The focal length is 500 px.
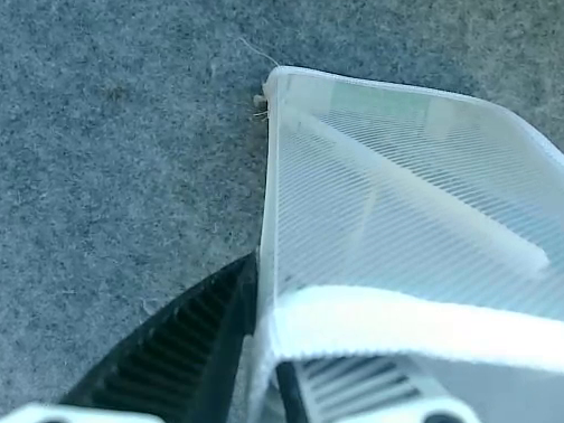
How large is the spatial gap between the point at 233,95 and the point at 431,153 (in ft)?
0.344

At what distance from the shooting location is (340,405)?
82mm

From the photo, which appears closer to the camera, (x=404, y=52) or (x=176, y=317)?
(x=176, y=317)

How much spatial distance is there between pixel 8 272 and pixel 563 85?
12.14 inches

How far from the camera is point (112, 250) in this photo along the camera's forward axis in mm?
263

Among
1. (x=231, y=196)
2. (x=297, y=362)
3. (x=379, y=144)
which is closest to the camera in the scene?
(x=297, y=362)

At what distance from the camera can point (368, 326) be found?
0.101 meters

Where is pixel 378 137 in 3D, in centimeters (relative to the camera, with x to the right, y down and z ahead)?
(4.6, -3.6, 24.1)

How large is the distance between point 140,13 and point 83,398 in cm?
22.7

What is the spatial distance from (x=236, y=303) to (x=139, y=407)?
0.122 feet

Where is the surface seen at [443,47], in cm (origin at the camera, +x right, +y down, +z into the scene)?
(8.6, -8.7, 26.8)

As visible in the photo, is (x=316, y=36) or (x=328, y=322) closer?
(x=328, y=322)

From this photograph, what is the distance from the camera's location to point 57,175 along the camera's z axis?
0.261 m

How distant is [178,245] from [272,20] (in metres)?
0.128

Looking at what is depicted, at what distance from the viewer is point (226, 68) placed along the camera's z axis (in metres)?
0.263

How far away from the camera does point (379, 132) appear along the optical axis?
0.799 feet

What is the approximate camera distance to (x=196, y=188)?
0.865ft

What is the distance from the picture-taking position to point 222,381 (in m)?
0.098

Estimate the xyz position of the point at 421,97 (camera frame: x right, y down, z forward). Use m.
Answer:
(0.072, -0.059, 0.263)

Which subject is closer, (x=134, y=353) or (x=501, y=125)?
(x=134, y=353)

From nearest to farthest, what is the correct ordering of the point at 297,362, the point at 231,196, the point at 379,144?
1. the point at 297,362
2. the point at 379,144
3. the point at 231,196

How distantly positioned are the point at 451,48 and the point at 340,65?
60 mm

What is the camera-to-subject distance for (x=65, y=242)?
0.858 feet
